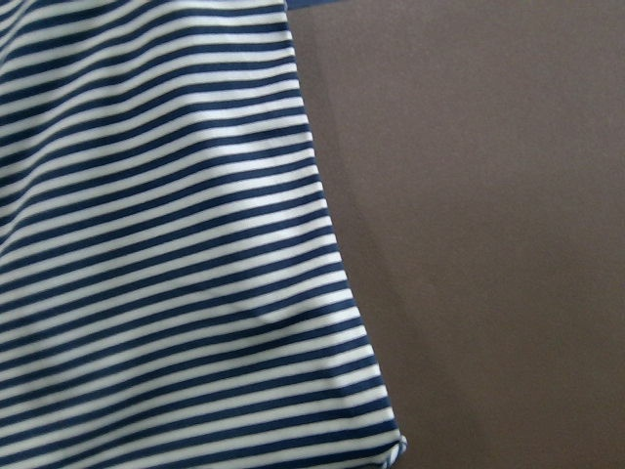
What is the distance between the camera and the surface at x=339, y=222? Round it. 0.16 m
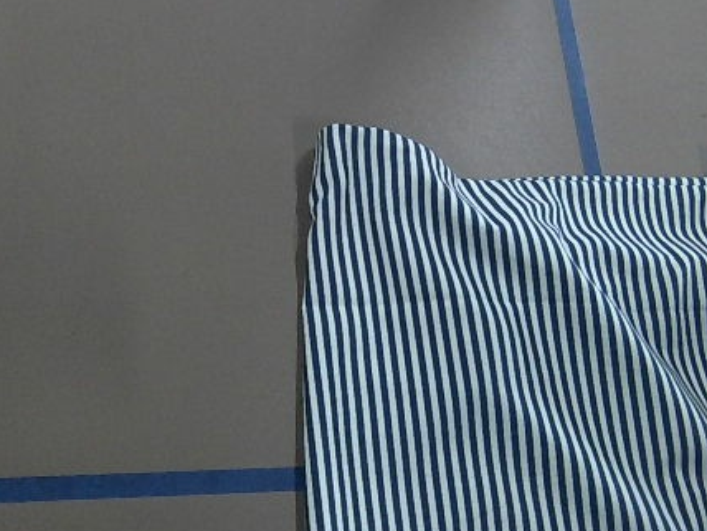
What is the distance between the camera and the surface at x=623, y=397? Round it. 0.37 m
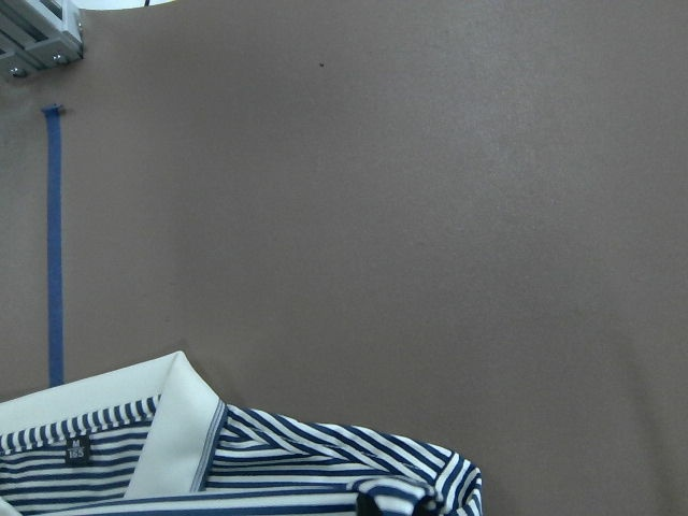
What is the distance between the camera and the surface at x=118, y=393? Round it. 0.28 m
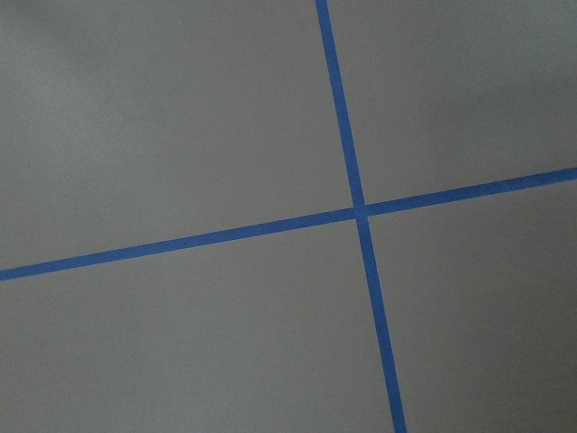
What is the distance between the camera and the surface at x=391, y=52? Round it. 0.36 m
